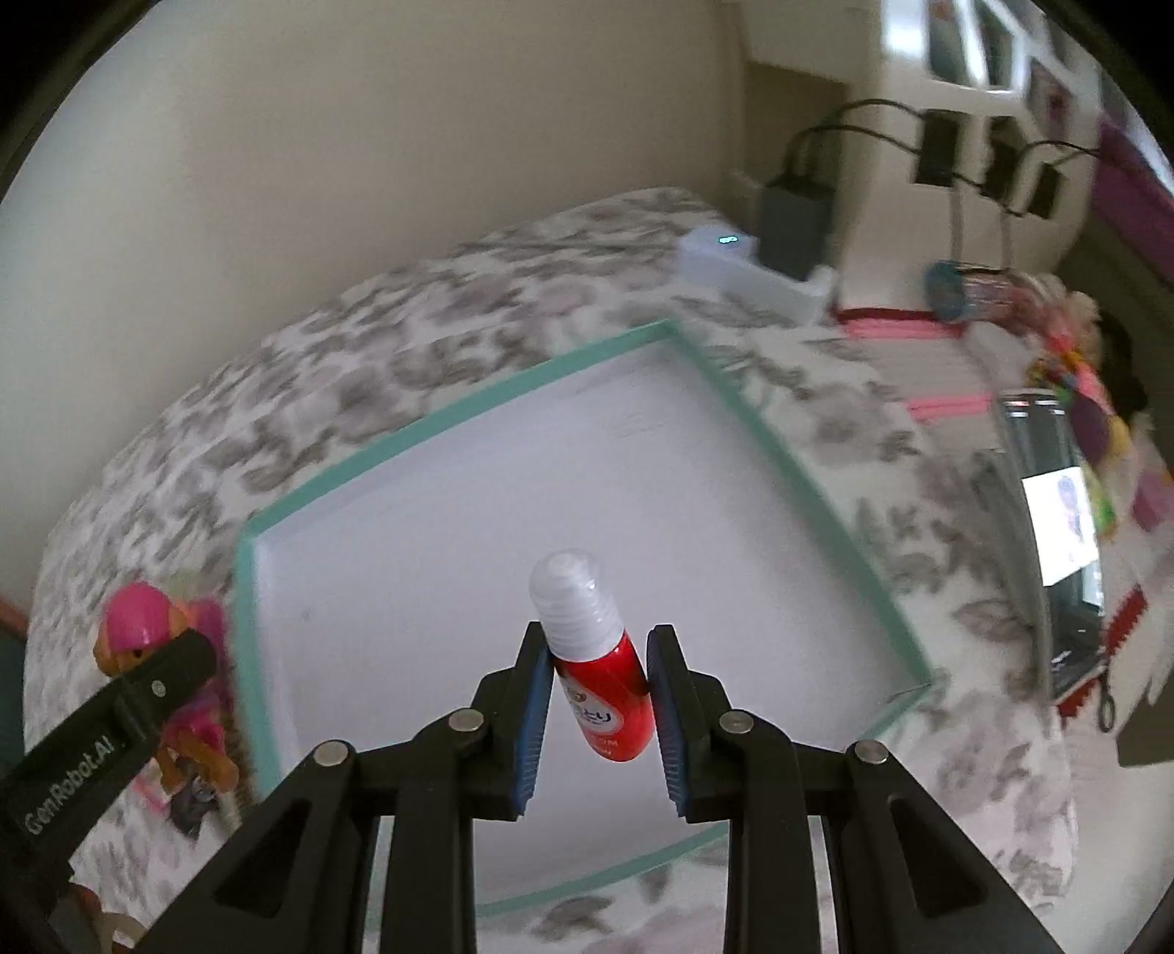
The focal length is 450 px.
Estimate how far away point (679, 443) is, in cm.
22.7
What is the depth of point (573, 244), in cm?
34.5
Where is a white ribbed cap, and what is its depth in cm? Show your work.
Pixel: (572, 601)
Edges: (554, 553), (595, 658)
Size in the image = sqrt((595 - 554)**2 + (658 - 553)**2) = 113 px
Actual size ~ 2.6 cm
Distance = focal length * actual size / size in the image = 450 * 2.6 / 113 = 10.4 cm
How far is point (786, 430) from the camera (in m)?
0.226
